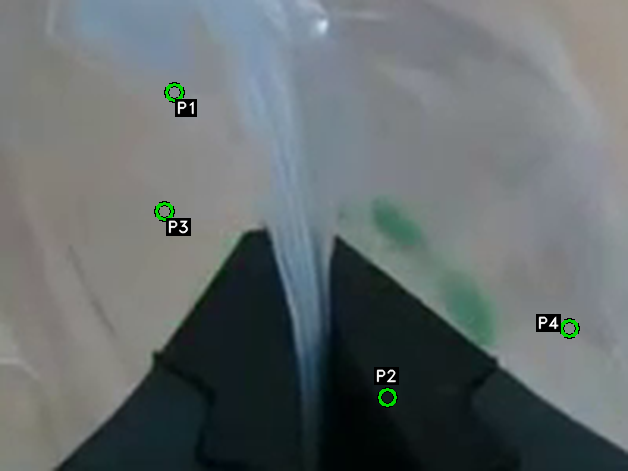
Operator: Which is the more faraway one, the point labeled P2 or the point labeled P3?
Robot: the point labeled P3
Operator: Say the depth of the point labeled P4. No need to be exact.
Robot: 0.20 m
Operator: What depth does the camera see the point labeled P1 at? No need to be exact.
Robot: 0.20 m
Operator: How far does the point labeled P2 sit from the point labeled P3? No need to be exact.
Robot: 0.13 m
